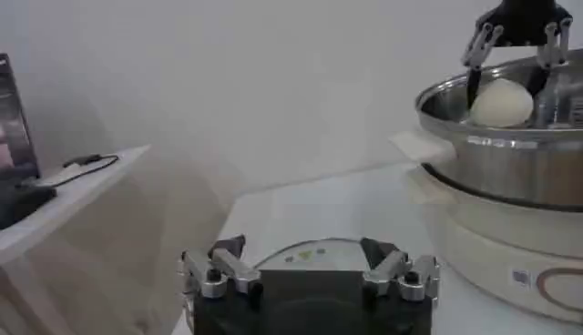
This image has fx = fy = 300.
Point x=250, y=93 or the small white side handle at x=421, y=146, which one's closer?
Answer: the small white side handle at x=421, y=146
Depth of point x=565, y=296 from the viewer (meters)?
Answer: 0.292 meters
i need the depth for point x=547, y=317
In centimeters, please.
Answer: 31.8 centimeters
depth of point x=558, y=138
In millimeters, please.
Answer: 228 millimeters
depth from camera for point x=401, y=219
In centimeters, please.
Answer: 53.6 centimeters
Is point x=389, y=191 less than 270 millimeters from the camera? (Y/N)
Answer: N
